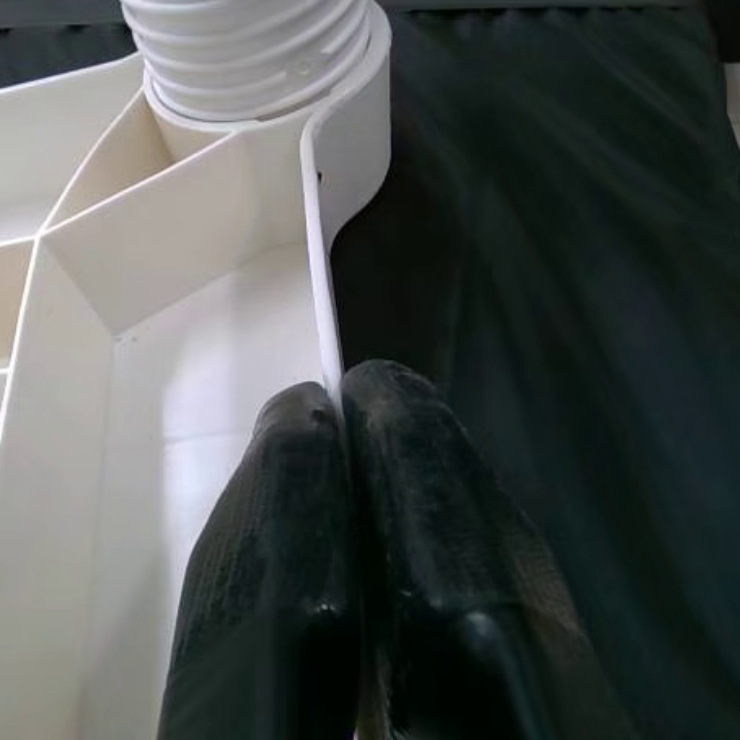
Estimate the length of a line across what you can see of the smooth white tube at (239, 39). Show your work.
Actual size ~ 5.5 cm
Endpoints: (136, 39), (369, 39)
Size in pixels = 369 - 136 = 233 px
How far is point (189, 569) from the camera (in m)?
0.068
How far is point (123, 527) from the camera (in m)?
0.143
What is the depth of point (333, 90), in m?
0.161
